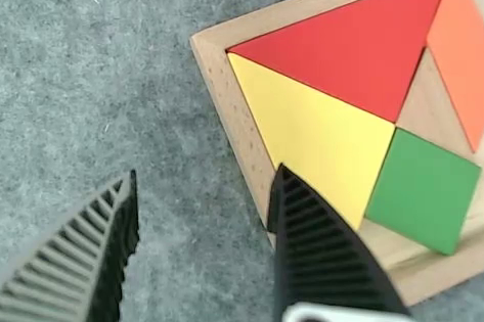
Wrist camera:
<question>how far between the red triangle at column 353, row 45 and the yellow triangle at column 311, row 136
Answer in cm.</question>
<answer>3.6</answer>
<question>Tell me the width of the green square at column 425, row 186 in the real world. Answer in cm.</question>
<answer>3.2</answer>
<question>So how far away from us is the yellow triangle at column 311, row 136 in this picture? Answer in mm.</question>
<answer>161</answer>
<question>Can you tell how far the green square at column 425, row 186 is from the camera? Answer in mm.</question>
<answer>161</answer>
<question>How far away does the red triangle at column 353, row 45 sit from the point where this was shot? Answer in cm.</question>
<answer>16.6</answer>
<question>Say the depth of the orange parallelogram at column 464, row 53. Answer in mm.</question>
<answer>168</answer>
